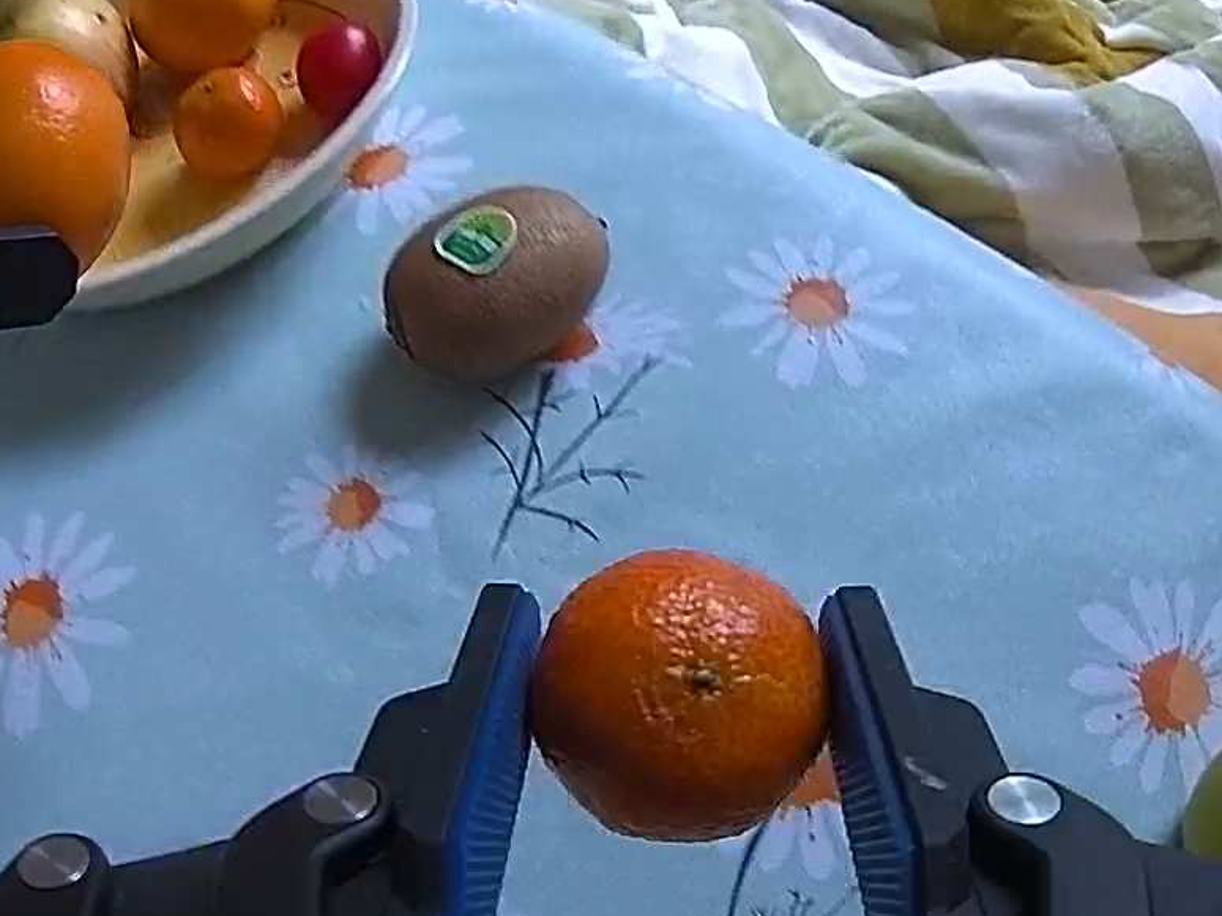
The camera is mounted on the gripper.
If x runs from the photo's left edge rightward, is the red tomato at <339, 62>'s x minus the orange at <681, 680>'s x positive?
No
Nudging the red tomato at <339, 62> so it sits nearer the image's vertical centre line means moving it which way, left or right?
Right
With y measured upward from the image's bottom edge, is the y of the orange at <681, 680> greater than the y of the kiwi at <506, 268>?
No
Does the kiwi miss out on being the less distant of it and the orange at <681, 680> from the lens?
Yes
In a depth map where nearer surfaces are rendered brighter, which of the orange at <681, 680> or the kiwi would appear brighter?
The orange
